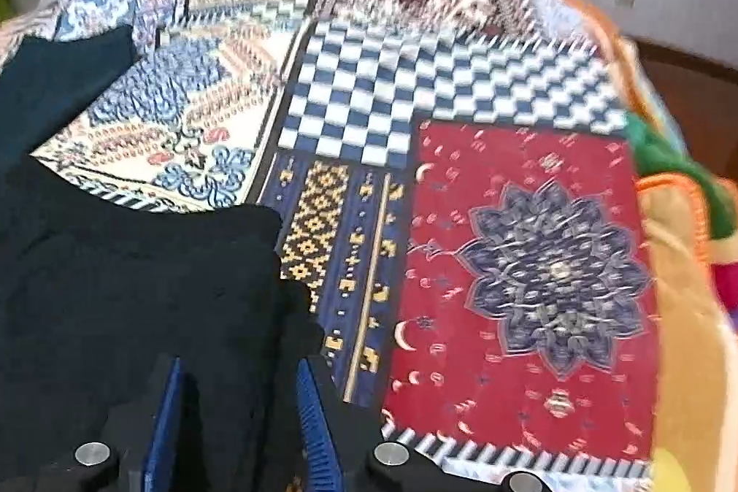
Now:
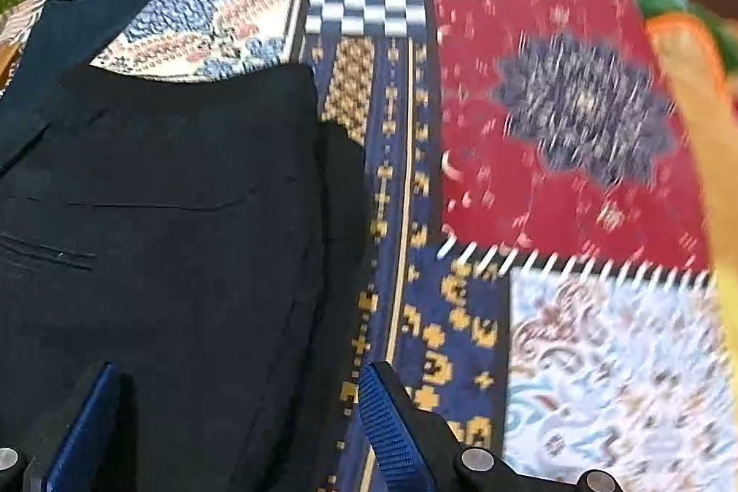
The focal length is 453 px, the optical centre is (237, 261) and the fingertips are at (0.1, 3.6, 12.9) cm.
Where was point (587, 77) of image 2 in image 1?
[566, 243]
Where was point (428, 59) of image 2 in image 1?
[402, 201]
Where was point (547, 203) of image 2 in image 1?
[497, 386]
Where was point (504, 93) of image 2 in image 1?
[475, 254]
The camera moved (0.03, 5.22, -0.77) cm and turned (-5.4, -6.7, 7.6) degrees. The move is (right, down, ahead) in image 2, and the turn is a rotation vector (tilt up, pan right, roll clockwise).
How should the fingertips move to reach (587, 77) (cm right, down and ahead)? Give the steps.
In image 1: (566, 243)
Lens distortion: too large to triangulate
Depth ~ 18.9 cm
Right of the camera ~ 20.6 cm
Down from the camera ~ -10.8 cm
From the fingertips = (right, down, depth) - fingertips = (20.6, -10.8, 18.9) - (0.1, 3.6, 12.9) = (20.5, -14.4, 6.0) cm
Is that point where the fingertips would close? no
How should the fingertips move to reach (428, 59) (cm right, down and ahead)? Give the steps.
In image 1: (402, 201)
Lens distortion: too large to triangulate
Depth ~ 24.1 cm
Right of the camera ~ 11.8 cm
Down from the camera ~ -12.4 cm
From the fingertips = (right, down, depth) - fingertips = (11.8, -12.4, 24.1) - (0.1, 3.6, 12.9) = (11.7, -16.0, 11.2) cm
Is that point where the fingertips would close? no
